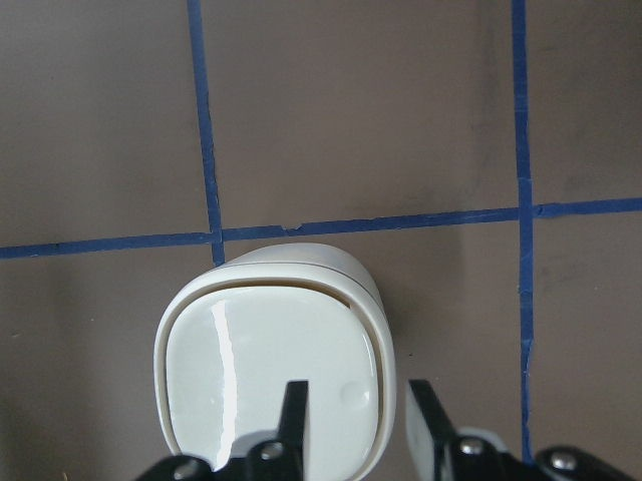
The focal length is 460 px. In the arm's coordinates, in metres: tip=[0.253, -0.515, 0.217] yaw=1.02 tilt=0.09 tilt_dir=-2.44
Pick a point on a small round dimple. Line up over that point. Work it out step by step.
Small round dimple: pixel (355, 395)
Spot straight below the gripper: (361, 345)
Gap right in the image ≈ -0.003 m
Gap up in the image ≈ -0.027 m
Image right, in the arm's axes = (cos(yaw), sin(yaw)) = (cos(1.02), sin(1.02)) = (0.523, 0.852)
Image up, in the arm's axes = (-sin(yaw), cos(yaw)) = (-0.852, 0.523)
Move = gap right × image right + gap up × image up = -0.003 × (0.523, 0.852) + (-0.027) × (-0.852, 0.523) = (0.021, -0.017) m
Target = tip + move = (0.253, -0.515) + (0.021, -0.017) = (0.274, -0.532) m
Length of the move = √(0.021² + (-0.017)²) = 0.027 m
Lined up before the move (within 0.02 m)? 0.027 ≥ 0.02, so no
